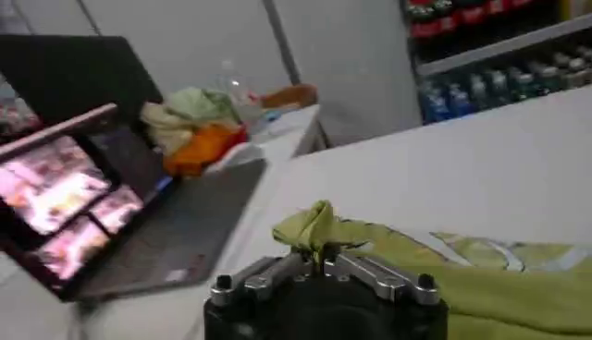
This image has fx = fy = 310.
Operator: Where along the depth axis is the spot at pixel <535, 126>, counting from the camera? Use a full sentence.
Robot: Relative to the camera, the spot at pixel <535, 126> sits at a depth of 42.6 cm.
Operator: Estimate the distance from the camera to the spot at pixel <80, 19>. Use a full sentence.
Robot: From where the picture was taken, the spot at pixel <80, 19> is about 203.7 cm away.
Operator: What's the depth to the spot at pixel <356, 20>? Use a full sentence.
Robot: Looking through the camera, the spot at pixel <356, 20> is about 162.1 cm away.
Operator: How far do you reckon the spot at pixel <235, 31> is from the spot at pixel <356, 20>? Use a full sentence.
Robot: The vector from the spot at pixel <235, 31> to the spot at pixel <356, 20> has a length of 71.7 cm.
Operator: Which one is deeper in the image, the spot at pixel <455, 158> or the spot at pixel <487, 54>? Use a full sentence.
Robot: As for the spot at pixel <487, 54> and the spot at pixel <455, 158>, the farther away is the spot at pixel <487, 54>.
